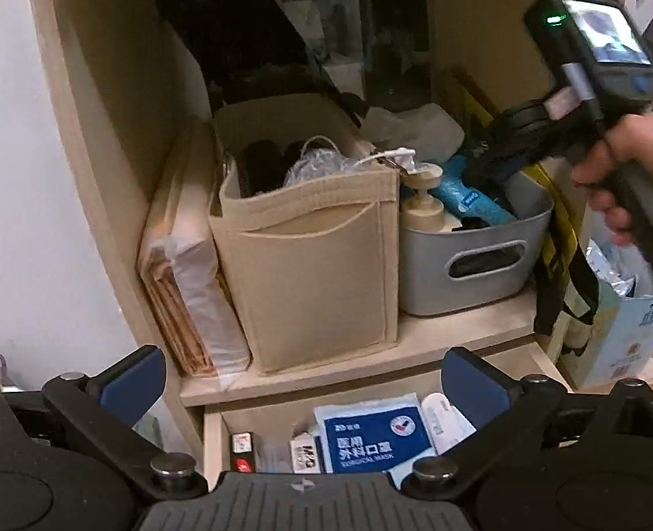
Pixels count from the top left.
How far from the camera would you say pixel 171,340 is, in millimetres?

approx. 357mm

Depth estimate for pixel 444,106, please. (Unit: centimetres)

approx. 56.5cm

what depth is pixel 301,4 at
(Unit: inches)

approx. 24.6in

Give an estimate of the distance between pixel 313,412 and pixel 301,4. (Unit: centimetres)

approx. 60.4cm

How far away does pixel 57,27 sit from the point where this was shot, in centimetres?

approx. 19.5cm

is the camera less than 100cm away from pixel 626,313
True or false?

true

